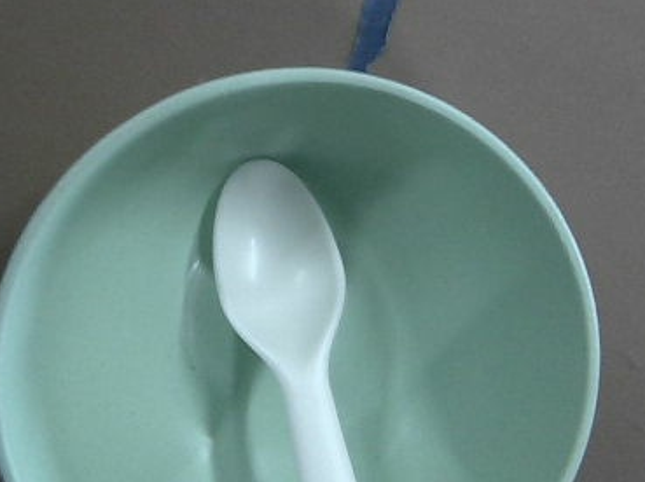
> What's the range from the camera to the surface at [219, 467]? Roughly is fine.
Approximately 23 cm
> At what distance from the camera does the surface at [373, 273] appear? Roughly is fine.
Approximately 23 cm
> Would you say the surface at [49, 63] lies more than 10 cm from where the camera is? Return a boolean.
True
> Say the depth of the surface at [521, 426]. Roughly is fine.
Approximately 21 cm
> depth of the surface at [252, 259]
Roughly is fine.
Approximately 22 cm
